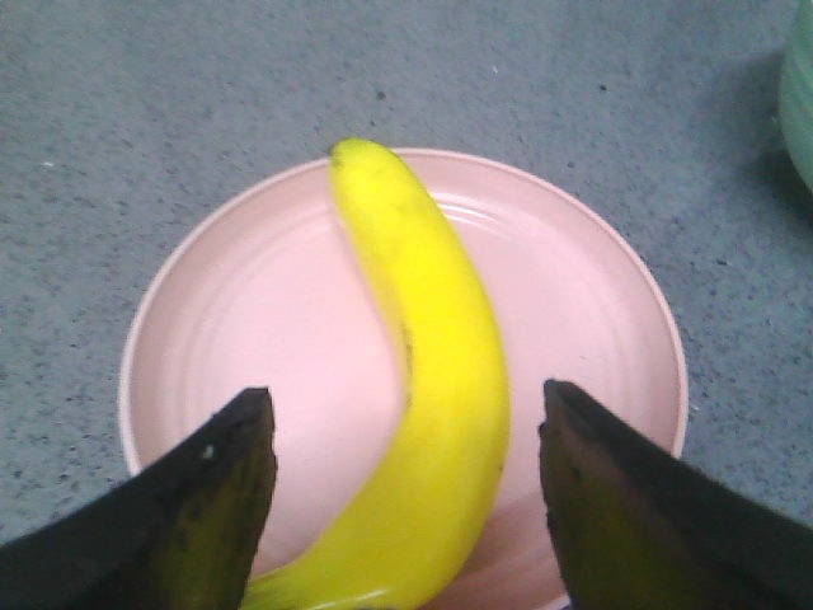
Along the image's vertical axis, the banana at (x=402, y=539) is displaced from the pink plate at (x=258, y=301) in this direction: down.
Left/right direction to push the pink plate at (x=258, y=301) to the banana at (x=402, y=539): right.
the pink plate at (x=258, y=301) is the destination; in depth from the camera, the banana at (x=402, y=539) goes farther
